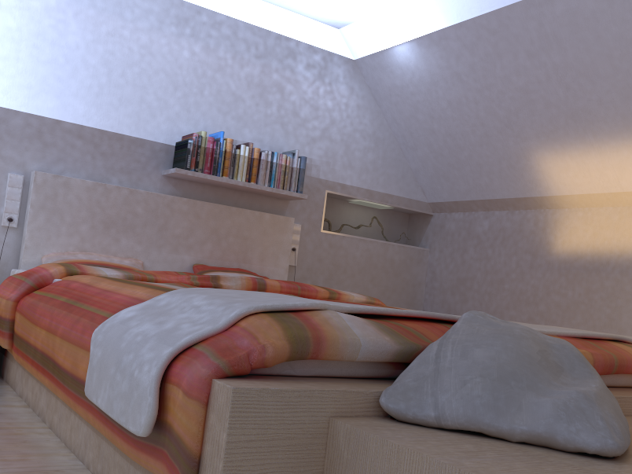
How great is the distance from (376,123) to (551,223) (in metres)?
1.48

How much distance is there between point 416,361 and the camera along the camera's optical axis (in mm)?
1457

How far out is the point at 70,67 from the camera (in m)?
4.01

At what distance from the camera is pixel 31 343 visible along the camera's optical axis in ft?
8.05

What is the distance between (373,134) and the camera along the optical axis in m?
5.16

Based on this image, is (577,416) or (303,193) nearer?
(577,416)

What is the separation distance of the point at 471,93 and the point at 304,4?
124 centimetres

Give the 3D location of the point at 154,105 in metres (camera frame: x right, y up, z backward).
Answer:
(-0.98, 0.79, -4.27)

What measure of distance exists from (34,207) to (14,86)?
67 centimetres

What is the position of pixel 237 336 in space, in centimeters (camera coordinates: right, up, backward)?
(-15, -20, -137)

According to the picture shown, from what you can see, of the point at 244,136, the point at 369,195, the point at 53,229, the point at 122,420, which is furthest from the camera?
the point at 369,195

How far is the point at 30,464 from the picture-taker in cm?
182

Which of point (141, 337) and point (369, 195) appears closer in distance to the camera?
point (141, 337)

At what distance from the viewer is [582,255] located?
427 cm

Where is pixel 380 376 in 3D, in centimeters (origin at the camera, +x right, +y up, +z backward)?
(14, -32, -156)

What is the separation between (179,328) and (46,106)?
288cm

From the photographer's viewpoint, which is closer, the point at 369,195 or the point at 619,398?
the point at 619,398

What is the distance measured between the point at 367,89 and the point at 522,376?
13.1 ft

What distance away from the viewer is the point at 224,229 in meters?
4.40

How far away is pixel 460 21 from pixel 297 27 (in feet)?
3.90

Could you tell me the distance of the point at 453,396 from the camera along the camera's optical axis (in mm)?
1321

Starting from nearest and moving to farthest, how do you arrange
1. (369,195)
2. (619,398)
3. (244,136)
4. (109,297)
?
(619,398), (109,297), (244,136), (369,195)

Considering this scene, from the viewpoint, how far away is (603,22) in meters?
3.49
